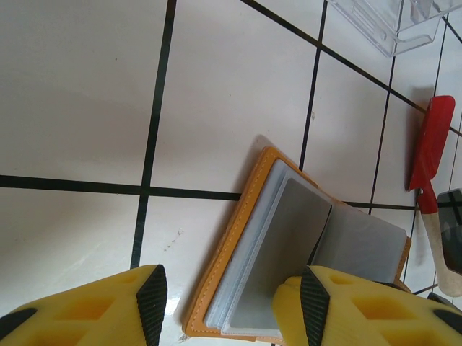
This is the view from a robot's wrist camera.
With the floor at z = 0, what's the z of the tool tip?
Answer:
1.9 inches
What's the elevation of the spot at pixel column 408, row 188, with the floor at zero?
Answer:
0.0 inches
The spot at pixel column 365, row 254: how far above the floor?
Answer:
0.8 inches
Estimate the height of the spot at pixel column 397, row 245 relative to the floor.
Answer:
1.0 inches
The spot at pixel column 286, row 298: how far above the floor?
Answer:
0.9 inches
